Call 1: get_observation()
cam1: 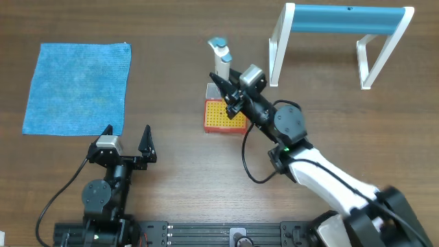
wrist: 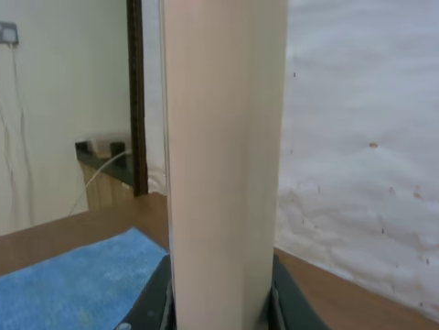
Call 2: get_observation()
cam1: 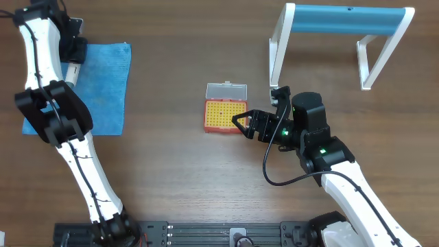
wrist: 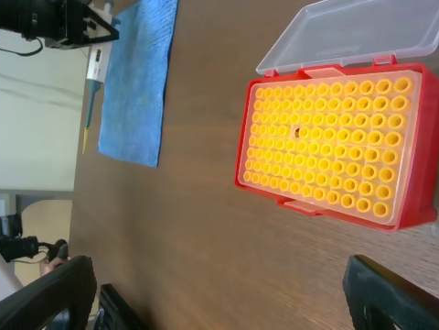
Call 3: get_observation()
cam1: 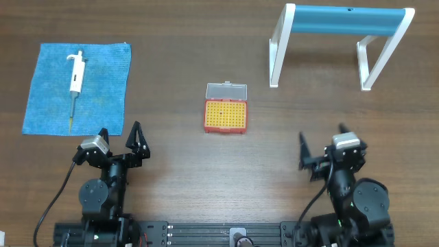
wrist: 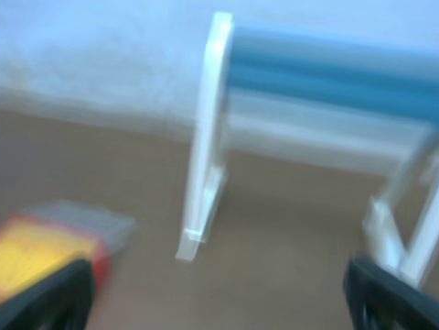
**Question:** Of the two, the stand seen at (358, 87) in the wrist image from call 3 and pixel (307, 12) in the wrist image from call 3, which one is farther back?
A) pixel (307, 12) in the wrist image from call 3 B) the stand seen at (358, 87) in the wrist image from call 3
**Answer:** A)

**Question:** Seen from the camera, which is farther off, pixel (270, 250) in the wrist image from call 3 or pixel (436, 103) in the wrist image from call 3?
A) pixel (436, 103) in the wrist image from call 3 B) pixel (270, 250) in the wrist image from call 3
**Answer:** B)

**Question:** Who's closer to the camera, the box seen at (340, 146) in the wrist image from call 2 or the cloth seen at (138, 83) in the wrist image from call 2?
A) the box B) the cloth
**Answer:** A)

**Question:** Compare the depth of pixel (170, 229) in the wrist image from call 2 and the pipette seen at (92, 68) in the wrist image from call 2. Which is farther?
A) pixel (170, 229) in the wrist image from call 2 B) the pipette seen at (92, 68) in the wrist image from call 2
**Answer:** B)

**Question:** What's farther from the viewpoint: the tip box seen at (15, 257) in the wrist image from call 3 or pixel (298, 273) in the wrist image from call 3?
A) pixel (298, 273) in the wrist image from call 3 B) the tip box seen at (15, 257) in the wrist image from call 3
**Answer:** A)

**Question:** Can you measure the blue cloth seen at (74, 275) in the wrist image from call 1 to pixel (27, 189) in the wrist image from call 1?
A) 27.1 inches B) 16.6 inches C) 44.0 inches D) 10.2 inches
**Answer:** C)

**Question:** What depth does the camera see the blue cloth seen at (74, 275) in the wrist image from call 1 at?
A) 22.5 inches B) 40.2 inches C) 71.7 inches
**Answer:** A)

